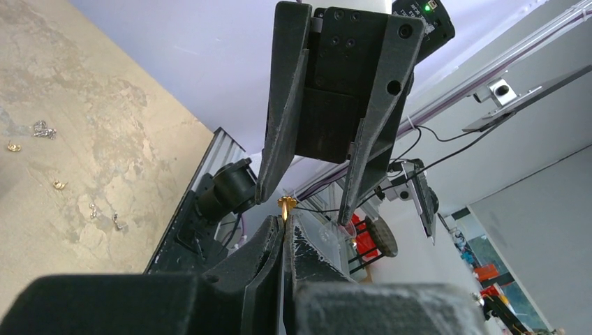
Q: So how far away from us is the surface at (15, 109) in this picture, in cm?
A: 41.9cm
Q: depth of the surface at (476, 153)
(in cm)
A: 255.7cm
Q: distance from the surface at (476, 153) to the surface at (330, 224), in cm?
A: 207.0cm
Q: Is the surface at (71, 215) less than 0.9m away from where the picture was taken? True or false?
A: True
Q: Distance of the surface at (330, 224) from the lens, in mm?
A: 1074mm
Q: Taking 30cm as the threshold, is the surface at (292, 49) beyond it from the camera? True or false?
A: False
